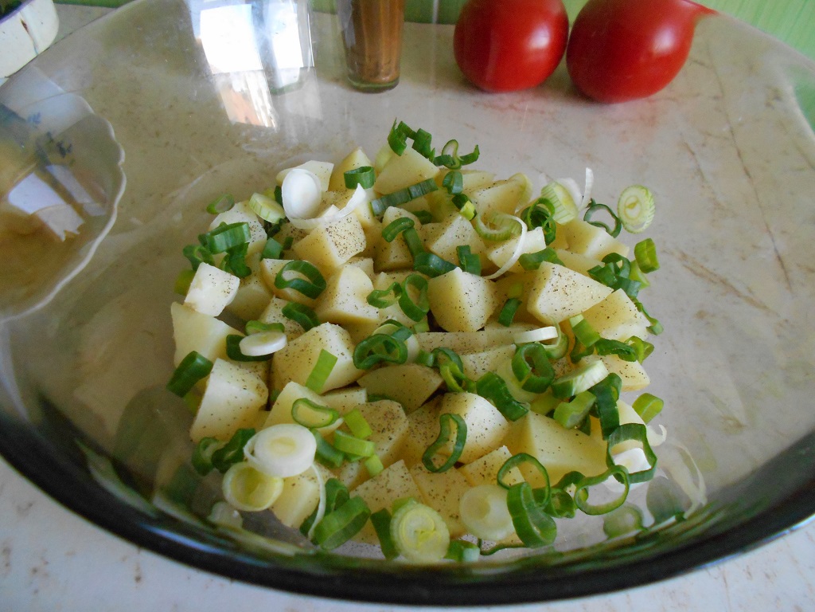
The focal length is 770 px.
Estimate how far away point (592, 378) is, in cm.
23.4
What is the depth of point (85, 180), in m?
0.270
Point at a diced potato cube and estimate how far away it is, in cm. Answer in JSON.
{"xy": [555, 448], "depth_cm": 22.7}
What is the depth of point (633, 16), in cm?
32.4
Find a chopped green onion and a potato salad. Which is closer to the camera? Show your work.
Chopped green onion: pixel (530, 517), depth ≈ 20.4 cm
Potato salad: pixel (420, 350), depth ≈ 25.2 cm
Compare the depths: 20.4 < 25.2
Closer: chopped green onion
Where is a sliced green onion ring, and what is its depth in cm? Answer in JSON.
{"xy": [446, 442], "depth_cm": 22.1}
